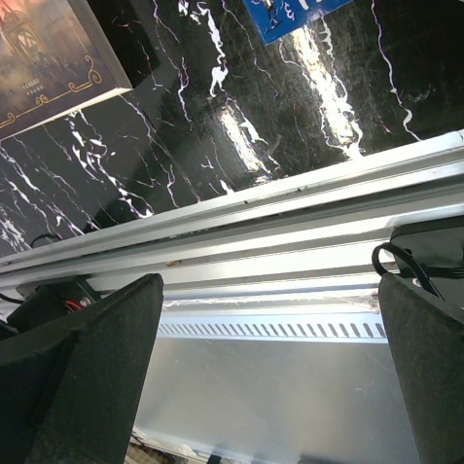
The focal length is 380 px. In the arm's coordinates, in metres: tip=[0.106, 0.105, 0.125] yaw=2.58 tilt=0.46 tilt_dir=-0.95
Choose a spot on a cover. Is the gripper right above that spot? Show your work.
Cover: at (31, 64)
Going straight down, the gripper lands at: (352, 150)
Error right in the picture: about -0.218 m
Error up in the picture: about 0.034 m
Picture right, in the arm's axes = (cos(yaw), sin(yaw)) = (cos(2.58), sin(2.58)) = (-0.846, 0.533)
Picture up, in the arm's axes = (-sin(yaw), cos(yaw)) = (-0.533, -0.846)
Move = error right * picture right + error up * picture up = -0.218 * (-0.846, 0.533) + 0.034 * (-0.533, -0.846) = (0.166, -0.145) m
New position = tip + move = (0.106, 0.105) + (0.166, -0.145) = (0.272, -0.040) m
Length of the move = sqrt(0.166^2 + (-0.145)^2) = 0.220 m
Lined up (within 0.02 m)? 0.220 >= 0.02, so no
